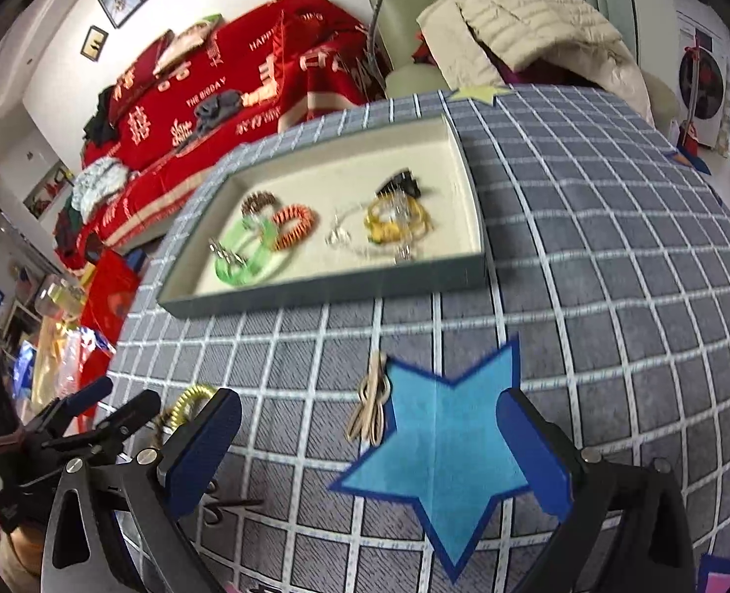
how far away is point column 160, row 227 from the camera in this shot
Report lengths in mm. ~1344 millimetres.
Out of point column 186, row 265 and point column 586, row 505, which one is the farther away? Point column 186, row 265.
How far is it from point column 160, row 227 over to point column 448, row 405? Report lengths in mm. ~1717 millimetres.
